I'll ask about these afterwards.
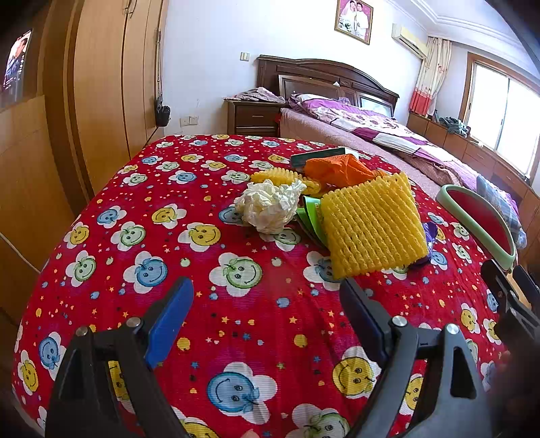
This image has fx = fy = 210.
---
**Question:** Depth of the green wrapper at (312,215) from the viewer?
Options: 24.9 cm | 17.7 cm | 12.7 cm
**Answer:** 17.7 cm

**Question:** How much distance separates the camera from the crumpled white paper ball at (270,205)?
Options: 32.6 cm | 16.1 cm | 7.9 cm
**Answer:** 16.1 cm

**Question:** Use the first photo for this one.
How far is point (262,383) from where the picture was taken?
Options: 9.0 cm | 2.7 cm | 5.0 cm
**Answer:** 9.0 cm

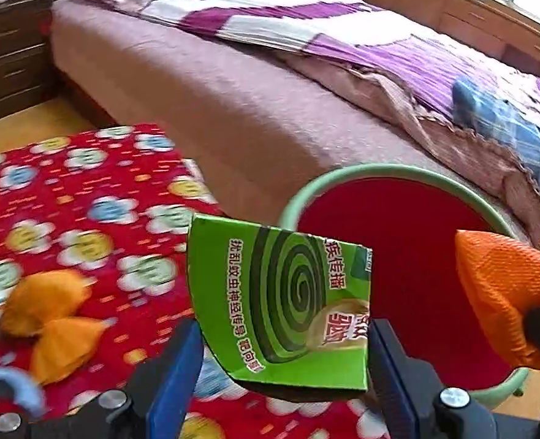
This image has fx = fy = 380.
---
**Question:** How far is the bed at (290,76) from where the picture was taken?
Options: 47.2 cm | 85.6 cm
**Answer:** 85.6 cm

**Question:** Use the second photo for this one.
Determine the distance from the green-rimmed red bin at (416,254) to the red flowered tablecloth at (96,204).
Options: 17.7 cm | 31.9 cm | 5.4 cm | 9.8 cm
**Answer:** 31.9 cm

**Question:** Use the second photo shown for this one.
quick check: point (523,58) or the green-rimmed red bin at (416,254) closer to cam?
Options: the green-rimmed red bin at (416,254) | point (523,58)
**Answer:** the green-rimmed red bin at (416,254)

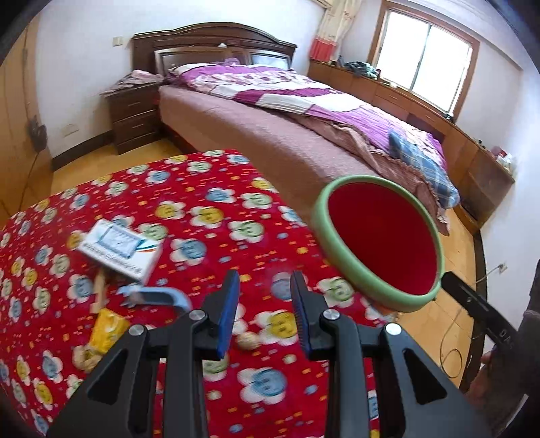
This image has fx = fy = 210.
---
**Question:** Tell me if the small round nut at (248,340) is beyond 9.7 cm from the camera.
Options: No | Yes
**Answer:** Yes

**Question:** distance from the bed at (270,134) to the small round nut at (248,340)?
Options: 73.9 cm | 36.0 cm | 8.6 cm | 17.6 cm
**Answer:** 73.9 cm

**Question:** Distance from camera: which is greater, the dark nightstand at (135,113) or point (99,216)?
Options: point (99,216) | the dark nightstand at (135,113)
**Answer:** the dark nightstand at (135,113)

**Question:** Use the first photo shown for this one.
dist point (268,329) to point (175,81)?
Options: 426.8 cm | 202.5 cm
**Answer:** 202.5 cm

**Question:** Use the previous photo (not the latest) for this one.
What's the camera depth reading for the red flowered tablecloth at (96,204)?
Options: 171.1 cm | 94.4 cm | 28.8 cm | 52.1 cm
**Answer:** 28.8 cm

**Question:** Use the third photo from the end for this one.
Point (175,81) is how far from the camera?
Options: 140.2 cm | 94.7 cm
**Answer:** 140.2 cm

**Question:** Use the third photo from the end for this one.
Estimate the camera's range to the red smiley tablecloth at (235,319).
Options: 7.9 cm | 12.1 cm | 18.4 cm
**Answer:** 12.1 cm

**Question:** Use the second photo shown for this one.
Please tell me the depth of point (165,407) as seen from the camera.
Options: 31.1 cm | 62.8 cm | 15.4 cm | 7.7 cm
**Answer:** 7.7 cm

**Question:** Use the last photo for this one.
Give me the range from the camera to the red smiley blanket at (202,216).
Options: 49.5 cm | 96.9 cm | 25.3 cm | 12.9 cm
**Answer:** 25.3 cm

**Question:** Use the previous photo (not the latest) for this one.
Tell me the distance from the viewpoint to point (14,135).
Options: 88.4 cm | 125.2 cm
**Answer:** 125.2 cm

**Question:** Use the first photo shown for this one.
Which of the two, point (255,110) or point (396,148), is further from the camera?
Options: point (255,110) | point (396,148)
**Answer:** point (255,110)

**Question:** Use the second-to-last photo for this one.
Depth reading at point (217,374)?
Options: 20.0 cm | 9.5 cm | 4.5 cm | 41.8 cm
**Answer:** 20.0 cm

